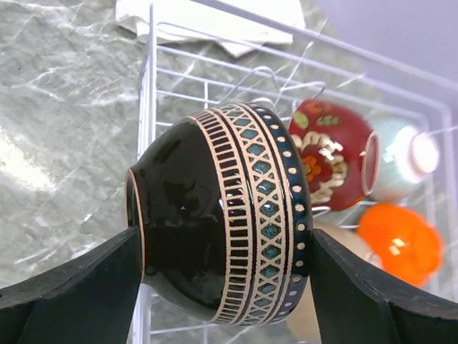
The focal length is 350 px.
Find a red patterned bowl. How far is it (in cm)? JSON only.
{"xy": [331, 154], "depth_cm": 29.9}
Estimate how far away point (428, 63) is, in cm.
43.8
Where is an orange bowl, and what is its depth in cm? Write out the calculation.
Pixel: (399, 241)
Opposite edges: (365, 211), (436, 271)
Apparent size = sqrt((436 - 365)**2 + (271 - 211)**2) = 93 px
Physical size ~ 10.3 cm
Depth = focal length * physical size / apparent size = 350 * 10.3 / 93 = 38.8 cm
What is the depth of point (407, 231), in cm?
40.1
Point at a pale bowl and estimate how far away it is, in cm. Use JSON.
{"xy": [397, 158], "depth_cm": 41.4}
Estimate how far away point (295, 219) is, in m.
0.13
